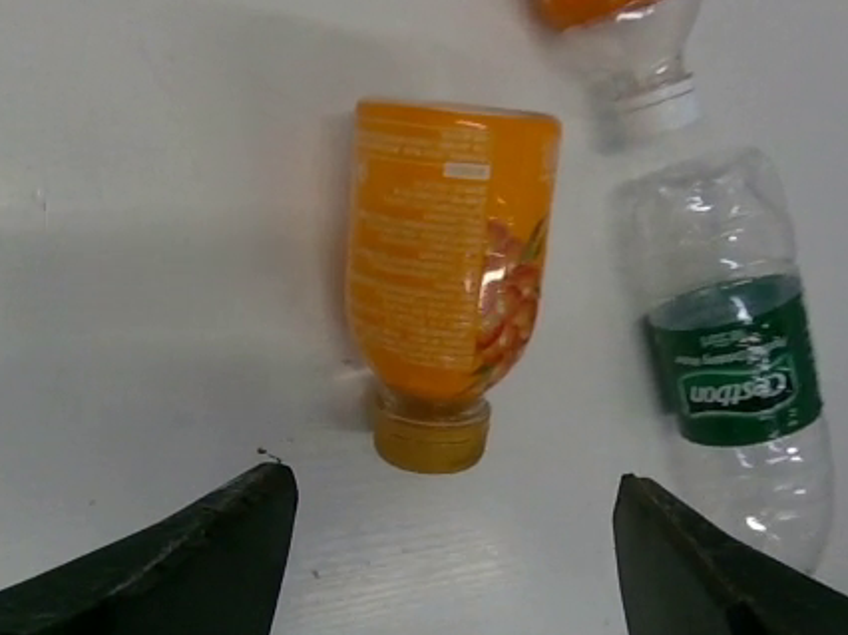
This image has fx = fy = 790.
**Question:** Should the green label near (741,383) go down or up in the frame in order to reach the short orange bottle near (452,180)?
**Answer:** up

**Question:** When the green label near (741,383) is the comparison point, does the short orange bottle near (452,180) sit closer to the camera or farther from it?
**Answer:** closer

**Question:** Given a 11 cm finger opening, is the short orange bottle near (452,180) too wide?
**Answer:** no

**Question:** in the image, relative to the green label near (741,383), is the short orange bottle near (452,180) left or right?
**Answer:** left

